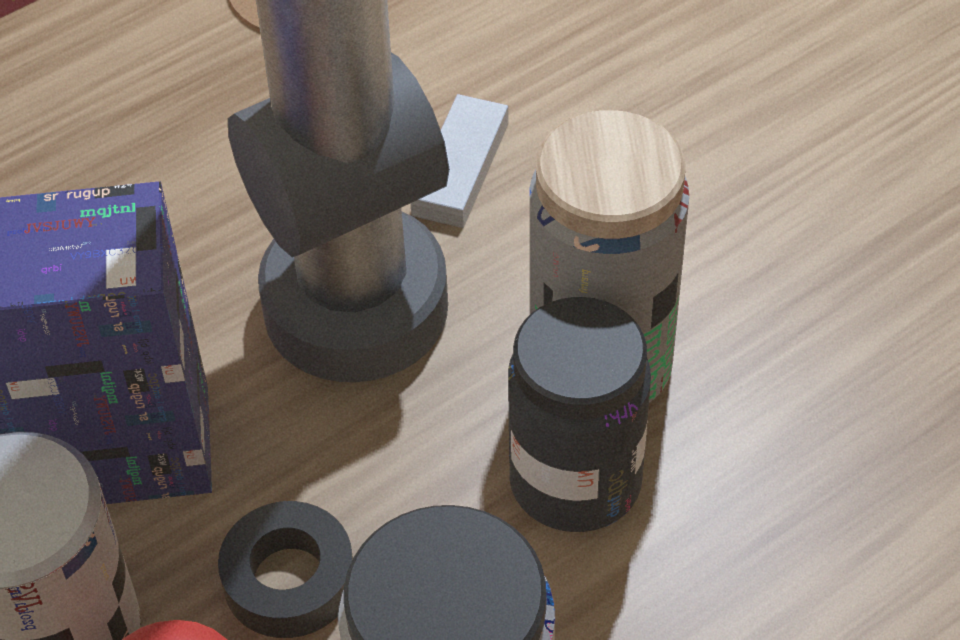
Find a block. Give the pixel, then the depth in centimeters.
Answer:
[468,159], 102.0 centimeters

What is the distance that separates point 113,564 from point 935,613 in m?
0.363

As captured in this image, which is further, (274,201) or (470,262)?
(470,262)

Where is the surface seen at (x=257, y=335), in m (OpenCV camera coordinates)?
(-0.111, 0.008, 0.972)

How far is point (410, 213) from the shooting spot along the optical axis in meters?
1.019

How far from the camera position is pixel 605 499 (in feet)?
2.870

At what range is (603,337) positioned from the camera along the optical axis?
83.4 centimetres

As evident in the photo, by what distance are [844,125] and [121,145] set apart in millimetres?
391

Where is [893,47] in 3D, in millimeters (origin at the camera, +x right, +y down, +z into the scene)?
(231, -152, 1085)

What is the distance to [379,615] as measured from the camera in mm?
727

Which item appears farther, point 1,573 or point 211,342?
point 211,342

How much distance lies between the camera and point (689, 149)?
3.419 ft

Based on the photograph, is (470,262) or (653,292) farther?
(470,262)

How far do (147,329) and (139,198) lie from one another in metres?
0.057

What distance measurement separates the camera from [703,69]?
42.44 inches

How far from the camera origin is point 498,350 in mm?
964

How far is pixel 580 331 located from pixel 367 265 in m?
0.126

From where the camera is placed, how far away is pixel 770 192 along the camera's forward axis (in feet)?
3.354
